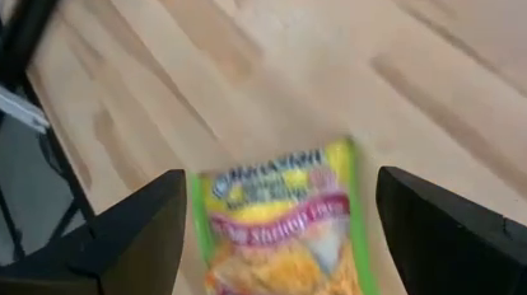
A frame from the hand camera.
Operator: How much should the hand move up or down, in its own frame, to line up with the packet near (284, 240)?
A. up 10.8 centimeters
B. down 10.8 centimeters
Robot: B
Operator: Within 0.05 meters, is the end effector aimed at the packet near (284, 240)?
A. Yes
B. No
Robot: B
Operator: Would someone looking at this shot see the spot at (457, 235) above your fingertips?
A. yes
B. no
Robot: B
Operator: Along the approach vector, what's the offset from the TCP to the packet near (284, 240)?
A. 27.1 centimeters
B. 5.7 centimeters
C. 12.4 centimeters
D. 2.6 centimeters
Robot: C
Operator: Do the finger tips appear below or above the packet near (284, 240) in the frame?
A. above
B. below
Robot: A
